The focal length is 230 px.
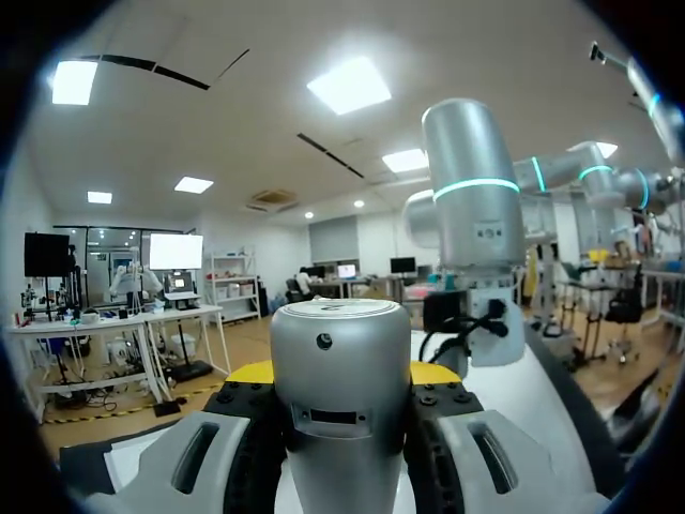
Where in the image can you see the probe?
(345, 397)

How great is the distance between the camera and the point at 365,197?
4723mm

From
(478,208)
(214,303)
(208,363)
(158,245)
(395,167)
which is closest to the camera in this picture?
(478,208)

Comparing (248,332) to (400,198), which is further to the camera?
(400,198)

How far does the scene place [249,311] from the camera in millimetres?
4891

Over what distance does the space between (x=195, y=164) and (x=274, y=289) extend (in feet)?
12.158

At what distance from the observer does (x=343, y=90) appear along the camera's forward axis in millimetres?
1595

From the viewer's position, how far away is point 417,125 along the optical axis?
2287mm

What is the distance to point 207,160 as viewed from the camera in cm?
246.1

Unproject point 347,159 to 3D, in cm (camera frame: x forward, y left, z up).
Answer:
(310.3, 0.7, 156.0)

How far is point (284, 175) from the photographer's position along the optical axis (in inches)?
134.39

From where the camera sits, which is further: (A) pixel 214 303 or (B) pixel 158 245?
(A) pixel 214 303

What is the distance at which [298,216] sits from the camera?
18.393 ft

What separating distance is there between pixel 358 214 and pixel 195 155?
4020 mm

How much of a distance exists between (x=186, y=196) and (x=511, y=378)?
4.823m

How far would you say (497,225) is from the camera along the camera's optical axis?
169mm

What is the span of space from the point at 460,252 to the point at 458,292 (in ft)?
0.139

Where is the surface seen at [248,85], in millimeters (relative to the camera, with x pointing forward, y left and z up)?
(1415, 889, 1613)
